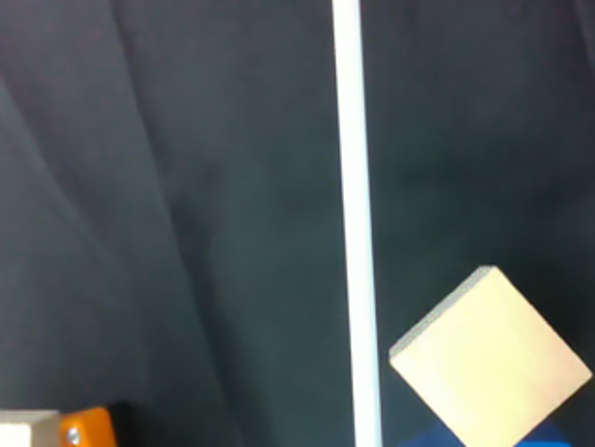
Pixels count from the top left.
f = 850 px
<question>Find the true width of the wooden block at (x=490, y=369).</question>
<answer>5.9 centimeters</answer>
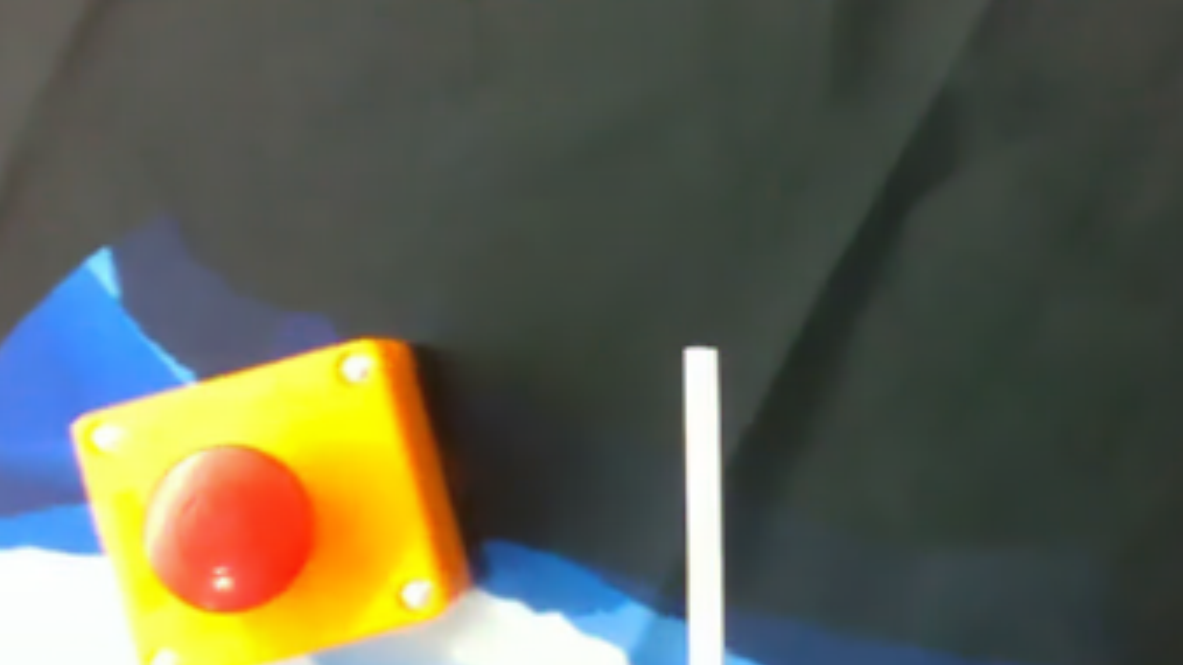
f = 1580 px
<question>Find the true width of the red button.</question>
<answer>3.8 centimeters</answer>
